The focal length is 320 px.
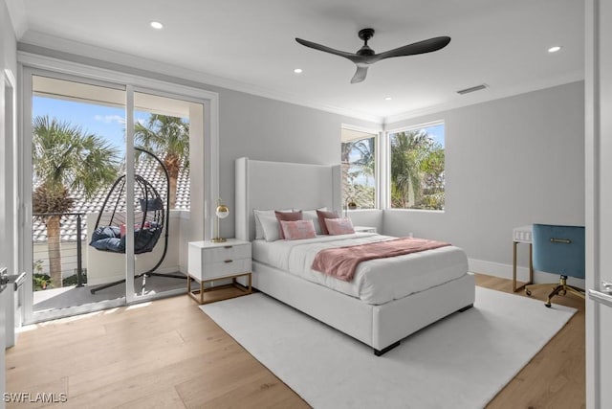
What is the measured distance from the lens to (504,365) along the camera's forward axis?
7.47 feet

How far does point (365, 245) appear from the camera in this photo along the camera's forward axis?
11.2 feet

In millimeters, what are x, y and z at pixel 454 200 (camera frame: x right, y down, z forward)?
(2384, -61, 5184)

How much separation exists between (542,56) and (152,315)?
4880 millimetres

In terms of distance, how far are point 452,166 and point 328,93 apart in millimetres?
2315

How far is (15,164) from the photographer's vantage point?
8.93 feet

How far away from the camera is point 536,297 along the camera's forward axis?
12.3 feet

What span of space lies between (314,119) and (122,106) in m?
2.73

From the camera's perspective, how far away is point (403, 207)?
6117mm

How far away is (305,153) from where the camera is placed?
5129mm

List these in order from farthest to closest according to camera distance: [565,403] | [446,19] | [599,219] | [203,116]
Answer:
[203,116]
[446,19]
[565,403]
[599,219]

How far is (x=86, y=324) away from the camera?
9.93 feet

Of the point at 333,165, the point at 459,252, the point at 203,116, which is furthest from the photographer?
the point at 333,165

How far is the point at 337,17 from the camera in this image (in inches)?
108

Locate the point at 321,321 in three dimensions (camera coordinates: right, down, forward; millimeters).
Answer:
(144, 1066, 2955)

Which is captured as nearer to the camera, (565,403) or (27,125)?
(565,403)

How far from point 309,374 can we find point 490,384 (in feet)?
3.78

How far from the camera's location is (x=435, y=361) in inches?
92.2

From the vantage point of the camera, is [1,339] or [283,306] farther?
[283,306]

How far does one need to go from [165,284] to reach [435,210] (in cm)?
436

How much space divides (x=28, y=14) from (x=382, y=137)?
17.2 feet

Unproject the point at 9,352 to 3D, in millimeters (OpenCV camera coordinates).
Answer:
(-2289, 1143, 2492)

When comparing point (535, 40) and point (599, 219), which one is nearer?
point (599, 219)
